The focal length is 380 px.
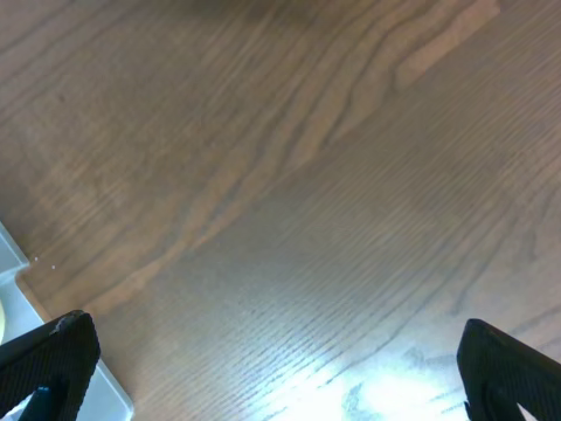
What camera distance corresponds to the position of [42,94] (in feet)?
1.06

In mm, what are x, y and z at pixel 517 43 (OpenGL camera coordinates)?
(188, 133, -302)

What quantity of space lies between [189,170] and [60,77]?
14.0 cm

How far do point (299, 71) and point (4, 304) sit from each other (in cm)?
32.7

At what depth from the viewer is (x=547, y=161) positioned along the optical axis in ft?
1.01

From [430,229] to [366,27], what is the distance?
0.570 feet

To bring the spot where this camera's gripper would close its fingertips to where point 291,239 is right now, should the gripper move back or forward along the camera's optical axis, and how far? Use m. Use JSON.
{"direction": "forward", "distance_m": 0.228}

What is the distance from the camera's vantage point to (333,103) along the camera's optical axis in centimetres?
31.3

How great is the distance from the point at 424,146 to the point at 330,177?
0.08m

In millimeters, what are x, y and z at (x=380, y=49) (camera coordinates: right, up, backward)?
(81, 131, -308)

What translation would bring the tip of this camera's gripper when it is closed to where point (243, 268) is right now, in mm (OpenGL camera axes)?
(-30, -15, -232)

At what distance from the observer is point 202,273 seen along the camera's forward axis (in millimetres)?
329

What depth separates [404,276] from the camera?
1.051ft

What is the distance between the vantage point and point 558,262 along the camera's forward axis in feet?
1.03

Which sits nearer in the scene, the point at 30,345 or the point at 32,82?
the point at 30,345

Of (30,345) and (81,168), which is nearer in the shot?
(30,345)

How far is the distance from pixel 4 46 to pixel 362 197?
0.34m

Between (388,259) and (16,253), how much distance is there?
12.91 inches

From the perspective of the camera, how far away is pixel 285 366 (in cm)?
33.2

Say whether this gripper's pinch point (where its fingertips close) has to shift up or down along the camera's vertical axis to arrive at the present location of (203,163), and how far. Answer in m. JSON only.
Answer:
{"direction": "up", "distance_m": 0.075}

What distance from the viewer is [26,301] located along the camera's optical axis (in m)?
0.34

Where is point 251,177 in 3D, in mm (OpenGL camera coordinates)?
(-24, 28, -321)

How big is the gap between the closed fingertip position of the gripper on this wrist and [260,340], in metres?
0.25

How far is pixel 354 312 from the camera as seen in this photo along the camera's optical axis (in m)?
0.33
